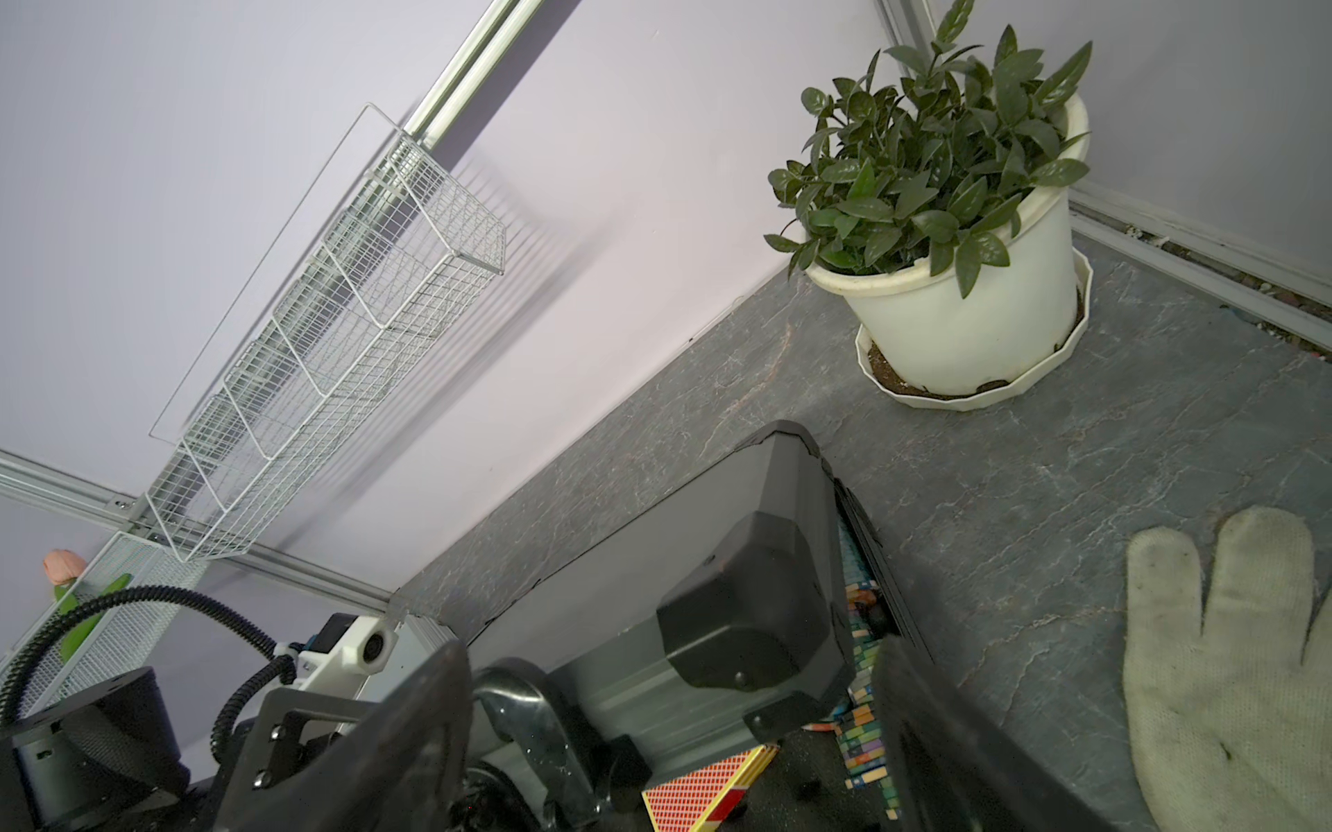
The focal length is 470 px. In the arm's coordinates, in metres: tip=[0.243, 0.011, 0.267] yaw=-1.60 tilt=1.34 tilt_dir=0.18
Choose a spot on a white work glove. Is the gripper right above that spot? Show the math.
White work glove: at (1195, 735)
Spot straight below the gripper: (1002, 820)
Gap right in the image ≈ 0.088 m
Gap up in the image ≈ 0.022 m
Image right, in the arm's axes = (cos(yaw), sin(yaw)) = (cos(-1.60), sin(-1.60)) = (-0.029, -1.000)
Image up, in the arm's axes = (-sin(yaw), cos(yaw)) = (1.000, -0.029)
Move = gap right × image right + gap up × image up = 0.088 × (-0.029, -1.000) + 0.022 × (1.000, -0.029) = (0.019, -0.089) m
Goal = tip + move = (0.243, 0.011) + (0.019, -0.089) = (0.262, -0.078) m
Length of the move = √(0.019² + (-0.089)²) = 0.091 m
Lined up (within 0.02 m)? 0.091 ≥ 0.02, so no
